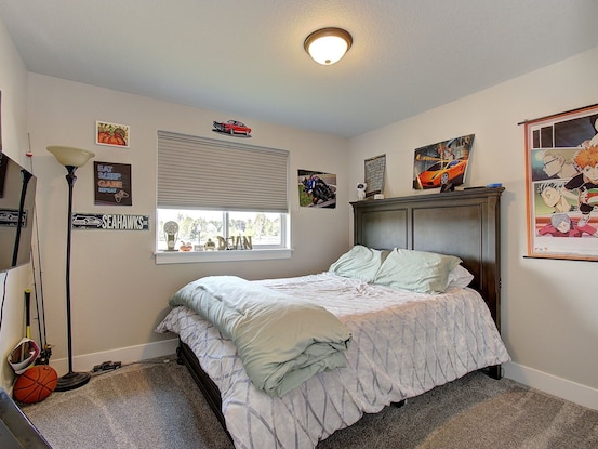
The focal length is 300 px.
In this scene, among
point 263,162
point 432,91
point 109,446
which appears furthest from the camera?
point 263,162

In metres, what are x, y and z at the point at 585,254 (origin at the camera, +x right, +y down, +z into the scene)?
(2.03, 0.21, 2.22)

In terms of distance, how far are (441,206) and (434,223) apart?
0.61ft

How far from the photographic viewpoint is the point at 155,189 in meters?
2.85

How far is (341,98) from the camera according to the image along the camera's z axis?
2918mm

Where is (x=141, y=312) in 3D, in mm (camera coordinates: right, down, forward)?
(-1489, 823, 2755)

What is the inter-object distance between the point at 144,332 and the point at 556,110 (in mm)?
3923

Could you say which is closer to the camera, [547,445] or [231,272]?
[547,445]

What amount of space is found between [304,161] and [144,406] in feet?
9.63

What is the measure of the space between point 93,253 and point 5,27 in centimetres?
168

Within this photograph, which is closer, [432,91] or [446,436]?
[446,436]

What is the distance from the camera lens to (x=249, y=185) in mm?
3404

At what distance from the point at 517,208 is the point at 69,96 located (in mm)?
3897

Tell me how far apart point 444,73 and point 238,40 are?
1651mm

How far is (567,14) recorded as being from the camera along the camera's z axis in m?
1.84

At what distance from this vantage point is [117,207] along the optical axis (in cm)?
266

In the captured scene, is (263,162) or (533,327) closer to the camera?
(533,327)

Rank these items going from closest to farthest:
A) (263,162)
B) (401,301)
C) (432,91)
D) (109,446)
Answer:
(109,446) < (401,301) < (432,91) < (263,162)

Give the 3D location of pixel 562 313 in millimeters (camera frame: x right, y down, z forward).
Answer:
(1964, 661, 2324)

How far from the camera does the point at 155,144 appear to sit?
112 inches

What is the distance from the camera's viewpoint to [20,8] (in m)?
1.69

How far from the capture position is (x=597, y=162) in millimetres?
2174

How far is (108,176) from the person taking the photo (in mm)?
2627
